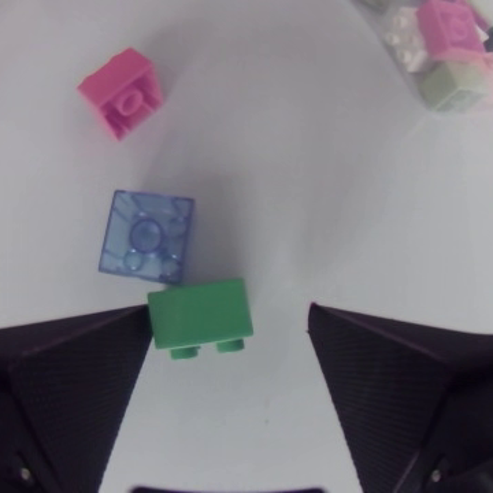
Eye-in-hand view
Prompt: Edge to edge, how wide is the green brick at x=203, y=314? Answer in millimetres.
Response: 19 millimetres.

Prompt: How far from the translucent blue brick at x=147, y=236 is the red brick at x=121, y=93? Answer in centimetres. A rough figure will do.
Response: 7 centimetres.

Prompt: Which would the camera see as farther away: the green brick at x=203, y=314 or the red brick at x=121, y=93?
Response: The red brick.

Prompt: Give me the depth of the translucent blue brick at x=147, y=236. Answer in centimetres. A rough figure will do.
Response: 11 centimetres.

